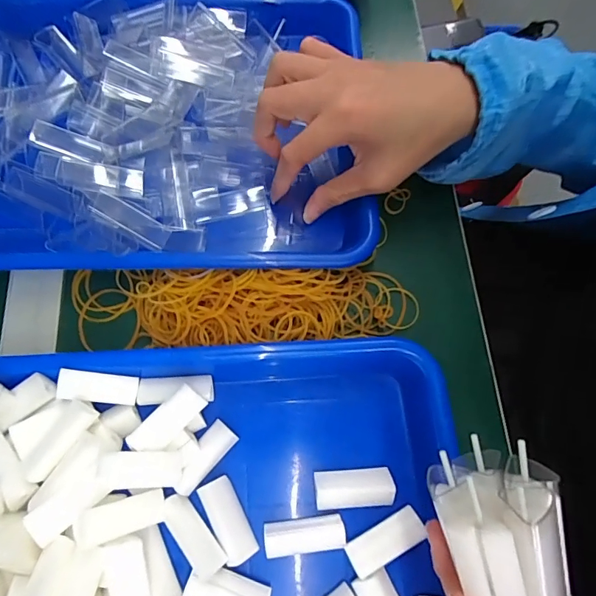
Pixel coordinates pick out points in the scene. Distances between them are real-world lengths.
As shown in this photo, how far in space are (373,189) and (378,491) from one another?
187 mm

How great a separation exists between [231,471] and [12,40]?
1.274ft

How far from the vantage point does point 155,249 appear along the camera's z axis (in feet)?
0.899

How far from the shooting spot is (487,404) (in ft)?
0.946

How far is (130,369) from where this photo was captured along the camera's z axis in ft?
0.807

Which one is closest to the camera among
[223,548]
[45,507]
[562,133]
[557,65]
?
[45,507]

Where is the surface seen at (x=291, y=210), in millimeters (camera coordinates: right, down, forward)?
(-6, -66, 318)

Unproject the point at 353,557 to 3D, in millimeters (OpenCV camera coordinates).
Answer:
(30, 144, 230)

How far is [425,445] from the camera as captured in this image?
0.255 metres

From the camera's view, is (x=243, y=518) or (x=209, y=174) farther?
(x=209, y=174)

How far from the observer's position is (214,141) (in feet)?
0.997

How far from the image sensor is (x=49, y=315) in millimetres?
297

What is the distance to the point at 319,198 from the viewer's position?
0.991ft

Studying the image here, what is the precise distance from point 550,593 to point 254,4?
426mm

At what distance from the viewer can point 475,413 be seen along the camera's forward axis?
0.288m

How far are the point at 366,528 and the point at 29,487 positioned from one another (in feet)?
0.626

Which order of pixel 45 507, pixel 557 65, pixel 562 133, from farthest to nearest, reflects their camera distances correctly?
pixel 562 133 > pixel 557 65 > pixel 45 507

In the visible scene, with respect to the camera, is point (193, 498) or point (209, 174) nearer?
point (193, 498)

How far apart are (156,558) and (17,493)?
0.084 meters

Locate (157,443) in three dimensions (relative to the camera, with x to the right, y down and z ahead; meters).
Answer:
(-0.081, 0.083, 0.229)

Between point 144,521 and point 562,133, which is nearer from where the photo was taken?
point 144,521

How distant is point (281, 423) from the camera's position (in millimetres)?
267

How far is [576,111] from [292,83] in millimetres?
196
